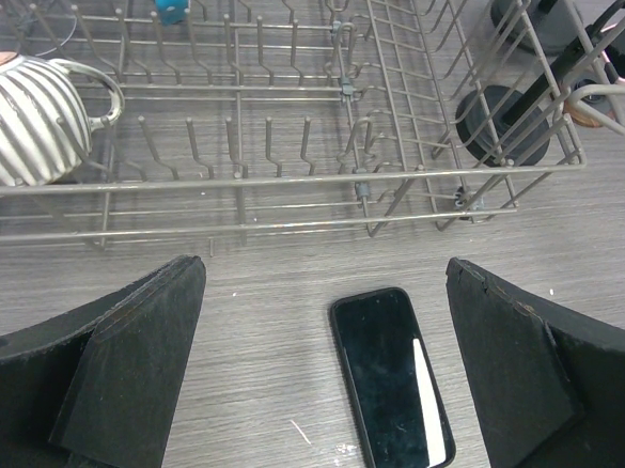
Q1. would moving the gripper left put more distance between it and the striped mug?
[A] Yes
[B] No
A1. B

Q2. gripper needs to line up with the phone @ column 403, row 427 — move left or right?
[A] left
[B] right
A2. B

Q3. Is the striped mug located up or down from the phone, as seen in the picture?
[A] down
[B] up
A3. B

